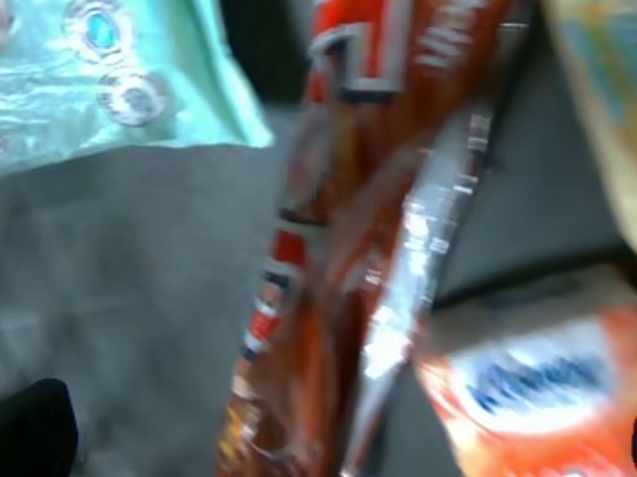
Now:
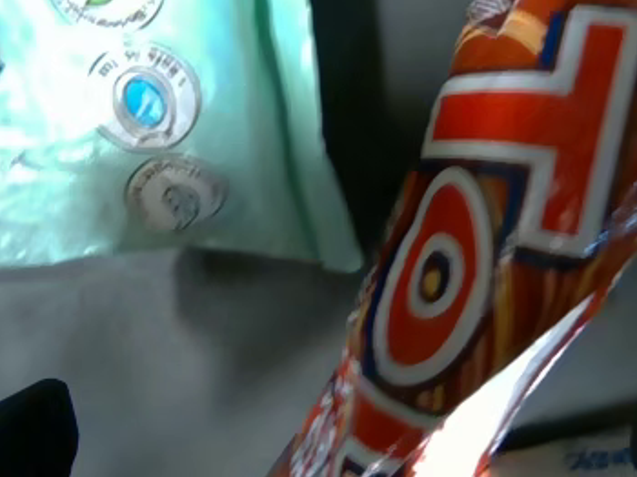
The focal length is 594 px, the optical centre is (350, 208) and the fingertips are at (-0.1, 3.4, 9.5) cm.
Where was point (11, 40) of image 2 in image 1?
[16, 1]
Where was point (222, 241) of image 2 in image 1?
[174, 129]
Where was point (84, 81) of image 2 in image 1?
[62, 21]
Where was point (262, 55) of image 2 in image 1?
out of view
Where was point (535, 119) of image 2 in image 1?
[345, 3]
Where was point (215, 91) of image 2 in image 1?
[146, 18]
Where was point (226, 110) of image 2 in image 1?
[155, 30]
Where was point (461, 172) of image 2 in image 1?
[320, 56]
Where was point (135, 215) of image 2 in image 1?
[109, 113]
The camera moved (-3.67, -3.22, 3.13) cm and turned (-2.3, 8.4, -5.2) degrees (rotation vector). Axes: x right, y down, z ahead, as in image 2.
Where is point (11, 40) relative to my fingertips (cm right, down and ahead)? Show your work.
In image 1: (16, 1)
Lens distortion: small
Without the rotation = (16, 1) rotated by (2.3, -8.4, 5.2) degrees = (-92, -86)
Disparity in y = -86 - 40 = -126 px
Pixels from centre = -86 - 208 = -294 px
Depth = (focal length * move down - pixels from centre * move ahead) / disparity = (594 * (-3.22) - (-294) * 3.13) / (-126) = (-1912.68 - (-920.22)) / (-126) = -992.46 / (-126) = 7.9 cm
Right of the camera = (x - centre x) * depth / focal length = (11 - 350) * 7.9 / 594 = -4.5 cm
Down from the camera = (y - centre y) * depth / focal length = (40 - 208) * 7.9 / 594 = -2.2 cm
From the fingertips = (right, down, depth) - fingertips = (-4.5, -2.2, 7.9) - (-0.1, 3.4, 9.5) = (-4.4, -5.6, -1.6) cm
Between the fingers? no
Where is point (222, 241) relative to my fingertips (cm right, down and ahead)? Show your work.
In image 1: (174, 129)
Lens distortion: small
Without the rotation = (174, 129) rotated by (2.3, -8.4, 5.2) degrees = (82, 79)
Disparity in y = 79 - 241 = -162 px
Pixels from centre = 79 - 208 = -129 px
Depth = (focal length * move down - pixels from centre * move ahead) / disparity = (594 * (-3.22) - (-129) * 3.13) / (-162) = (-1912.68 - (-403.77)) / (-162) = -1508.91 / (-162) = 9.3 cm
Right of the camera = (x - centre x) * depth / focal length = (222 - 350) * 9.3 / 594 = -2.0 cm
Down from the camera = (y - centre y) * depth / focal length = (241 - 208) * 9.3 / 594 = 0.5 cm
From the fingertips = (right, down, depth) - fingertips = (-2.0, 0.5, 9.3) - (-0.1, 3.4, 9.5) = (-1.9, -2.9, -0.2) cm
Between the fingers? no
